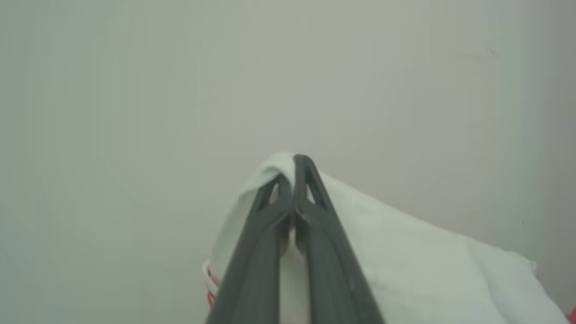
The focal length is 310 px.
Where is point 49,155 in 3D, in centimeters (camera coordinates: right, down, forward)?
(-23.0, -0.6, 28.2)

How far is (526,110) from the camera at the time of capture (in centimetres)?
50.7

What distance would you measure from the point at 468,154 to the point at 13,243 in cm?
58.9

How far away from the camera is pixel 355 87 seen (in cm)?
41.1

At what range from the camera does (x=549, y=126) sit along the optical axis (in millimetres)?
520

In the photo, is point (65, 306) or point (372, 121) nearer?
point (65, 306)

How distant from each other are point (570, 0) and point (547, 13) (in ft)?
0.150

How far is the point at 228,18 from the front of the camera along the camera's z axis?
1.118 feet

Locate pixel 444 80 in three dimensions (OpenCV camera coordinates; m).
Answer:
(0.237, -0.123, 0.458)

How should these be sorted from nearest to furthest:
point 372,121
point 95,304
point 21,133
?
1. point 21,133
2. point 95,304
3. point 372,121

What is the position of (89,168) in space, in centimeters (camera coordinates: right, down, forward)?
(-19.8, 0.7, 29.7)

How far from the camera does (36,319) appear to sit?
0.288 meters

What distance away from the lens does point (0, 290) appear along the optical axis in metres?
0.274

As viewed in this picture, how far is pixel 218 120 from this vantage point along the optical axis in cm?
34.5

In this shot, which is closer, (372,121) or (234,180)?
(234,180)

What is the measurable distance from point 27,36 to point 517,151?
0.675 metres

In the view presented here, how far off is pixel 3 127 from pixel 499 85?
0.658 m

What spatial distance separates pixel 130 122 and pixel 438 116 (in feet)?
1.371

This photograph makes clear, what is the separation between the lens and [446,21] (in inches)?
17.90

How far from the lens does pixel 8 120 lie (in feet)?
0.869

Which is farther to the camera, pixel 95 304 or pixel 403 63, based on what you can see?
pixel 403 63

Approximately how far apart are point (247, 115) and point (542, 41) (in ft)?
1.882

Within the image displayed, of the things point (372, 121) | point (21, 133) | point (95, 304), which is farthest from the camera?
point (372, 121)
